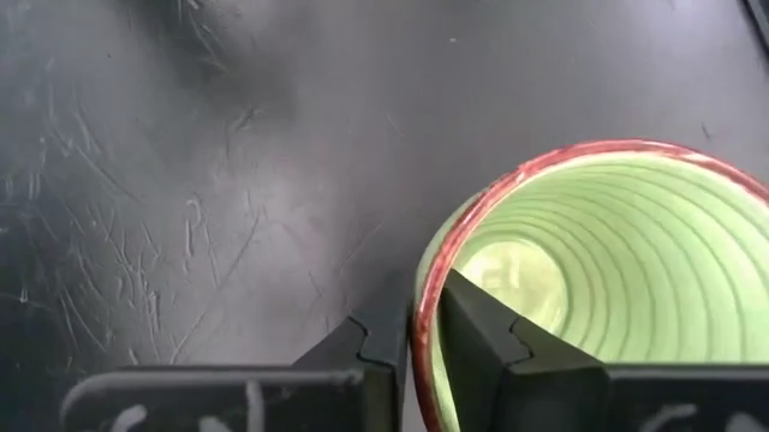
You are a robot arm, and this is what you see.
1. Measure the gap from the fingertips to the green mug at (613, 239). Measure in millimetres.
80
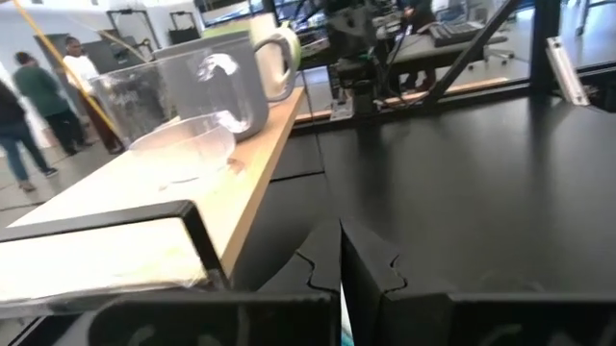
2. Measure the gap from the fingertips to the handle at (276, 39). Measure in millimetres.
265
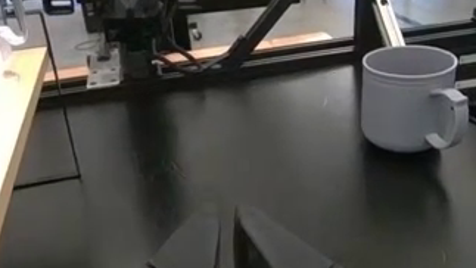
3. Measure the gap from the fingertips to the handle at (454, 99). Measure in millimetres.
391
